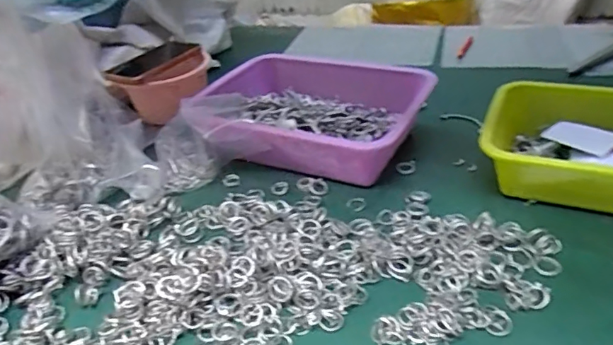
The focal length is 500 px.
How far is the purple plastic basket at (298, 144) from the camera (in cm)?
67.7
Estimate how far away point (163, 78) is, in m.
0.753
